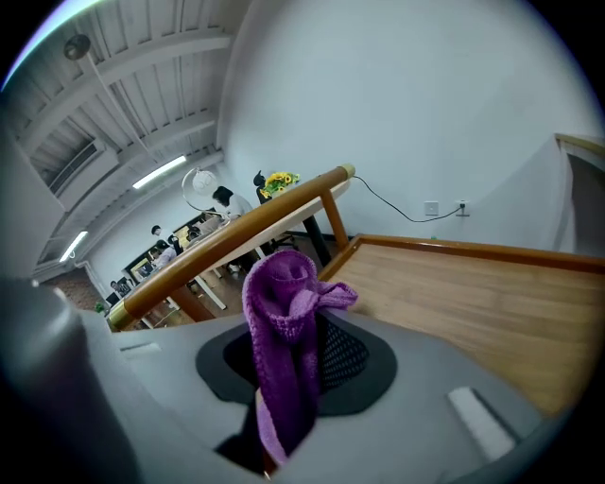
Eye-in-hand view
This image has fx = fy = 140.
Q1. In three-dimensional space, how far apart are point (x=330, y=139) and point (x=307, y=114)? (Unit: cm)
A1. 29.7

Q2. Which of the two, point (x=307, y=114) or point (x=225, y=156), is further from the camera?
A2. point (x=225, y=156)

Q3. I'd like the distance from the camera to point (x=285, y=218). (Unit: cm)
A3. 32.0

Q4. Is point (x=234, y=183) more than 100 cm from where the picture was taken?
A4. yes

